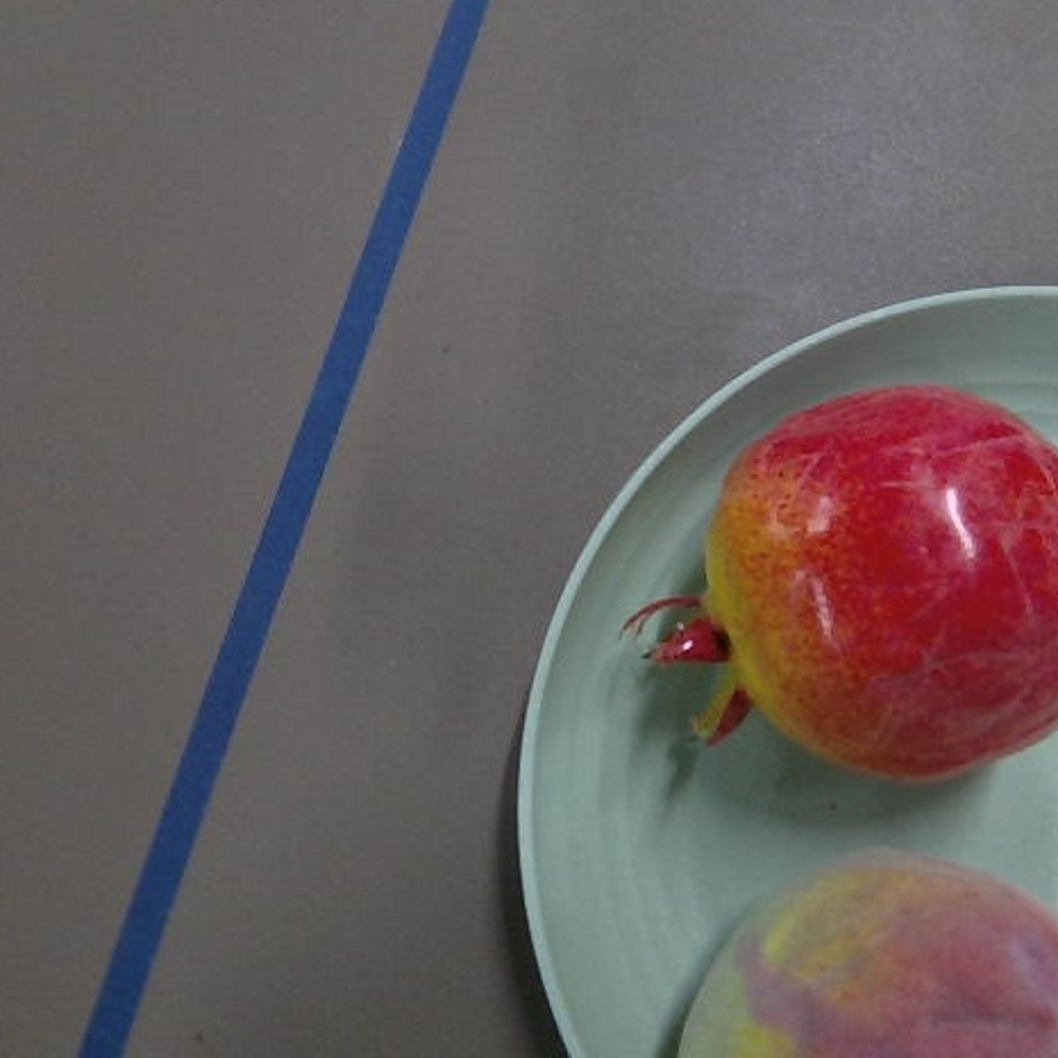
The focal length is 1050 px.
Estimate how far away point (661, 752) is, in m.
0.240
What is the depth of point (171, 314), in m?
0.275
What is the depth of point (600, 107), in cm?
28.2
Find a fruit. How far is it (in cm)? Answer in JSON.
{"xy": [913, 557], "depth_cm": 18.0}
